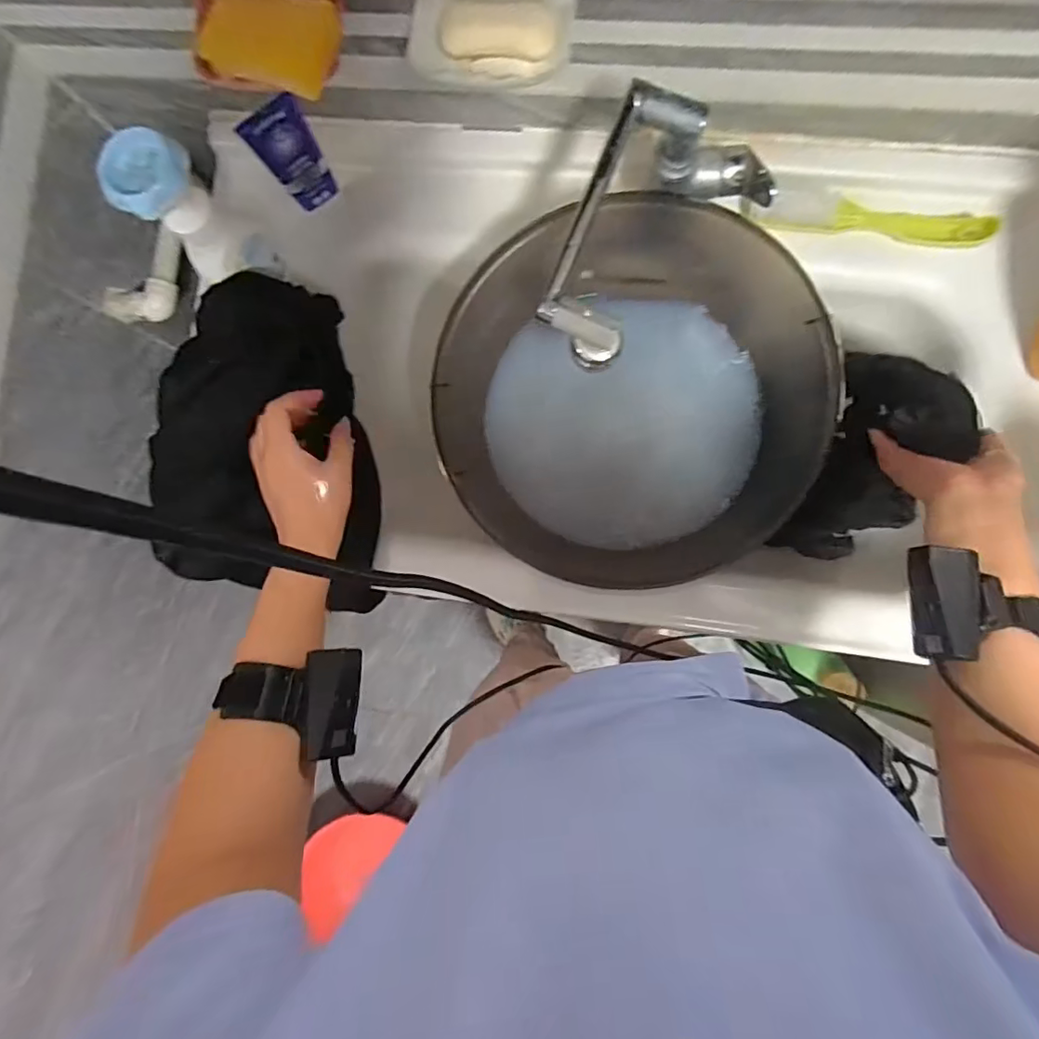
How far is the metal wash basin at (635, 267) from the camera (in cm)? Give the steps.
Edges: (430, 388), (843, 388)
Real size: about 43.1 cm
Apparent size = 843 - 430 = 413 px
Focal length: about 540 px
Distance from the camera = focal length * real size / apparent size = 540 * 43.1 / 413 = 56.4 cm
